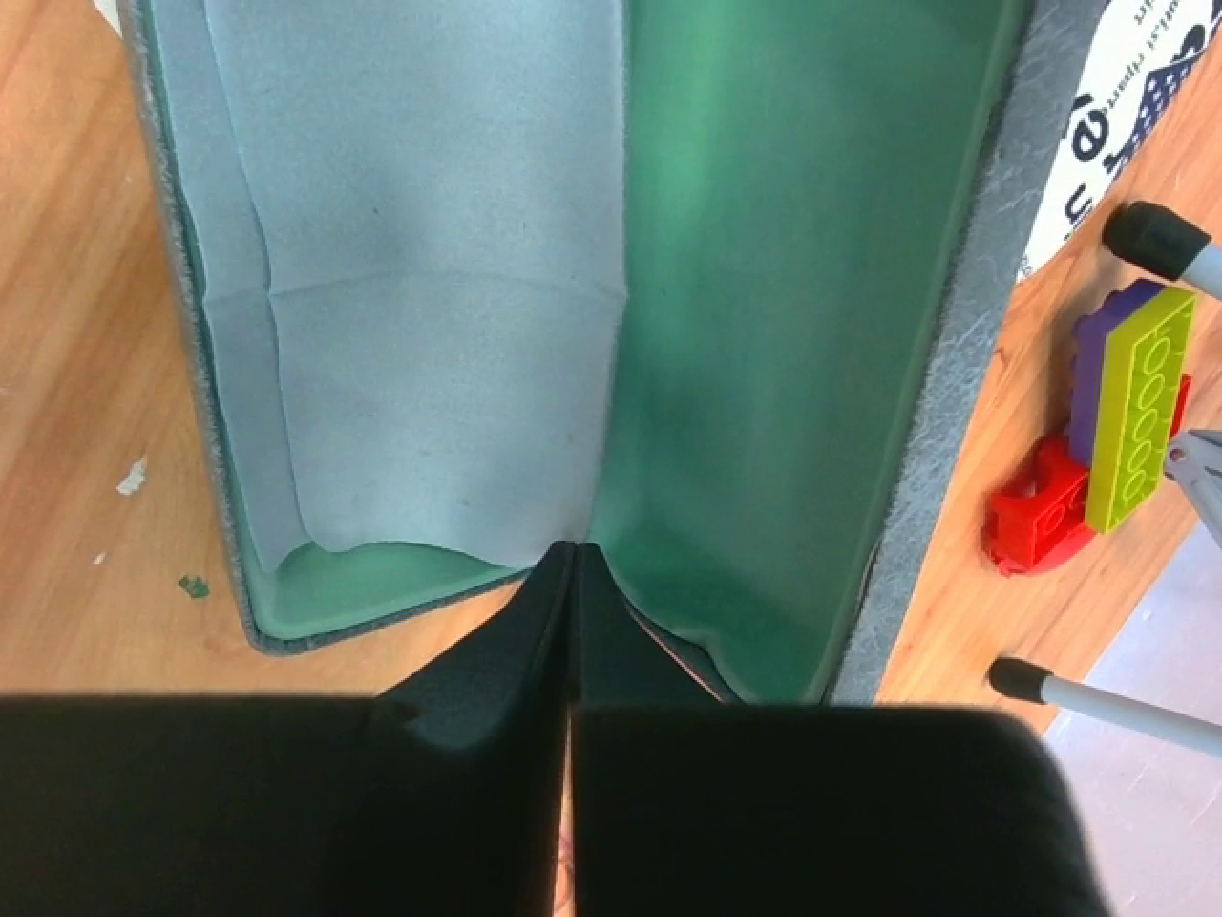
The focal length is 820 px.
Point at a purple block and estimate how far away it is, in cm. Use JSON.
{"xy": [1127, 300], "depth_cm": 27.0}
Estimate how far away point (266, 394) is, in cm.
12.8
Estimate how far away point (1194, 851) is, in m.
0.48
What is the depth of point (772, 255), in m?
0.11
